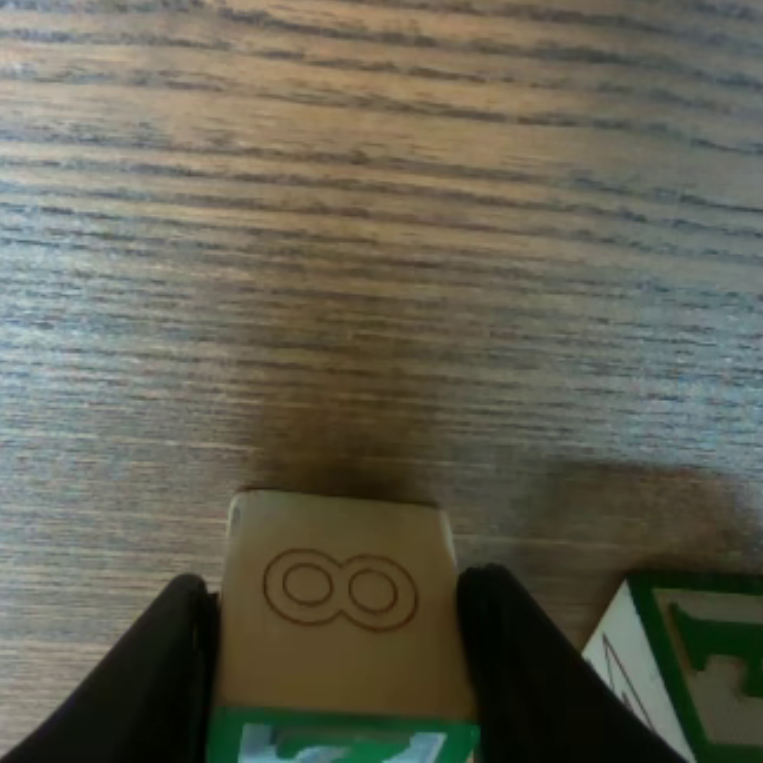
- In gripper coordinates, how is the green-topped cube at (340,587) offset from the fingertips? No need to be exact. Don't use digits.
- One millimetre to the right, six millimetres up, two millimetres back.
